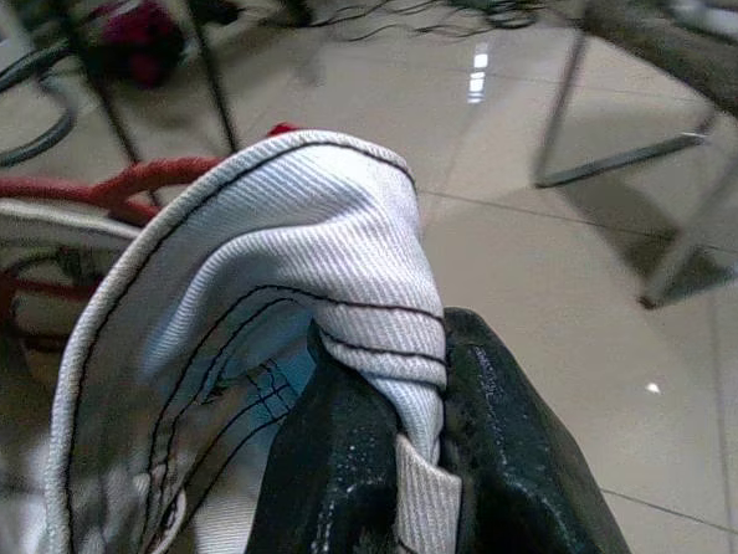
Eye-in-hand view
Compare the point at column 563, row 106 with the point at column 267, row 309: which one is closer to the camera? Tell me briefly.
The closer one is the point at column 267, row 309.
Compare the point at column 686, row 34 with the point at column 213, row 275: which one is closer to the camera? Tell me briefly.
The closer one is the point at column 213, row 275.
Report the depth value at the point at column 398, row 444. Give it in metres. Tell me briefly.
Approximately 0.060 m.
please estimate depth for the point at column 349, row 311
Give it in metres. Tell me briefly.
About 0.064 m.
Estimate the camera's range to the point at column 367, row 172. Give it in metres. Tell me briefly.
Estimated at 0.068 m.
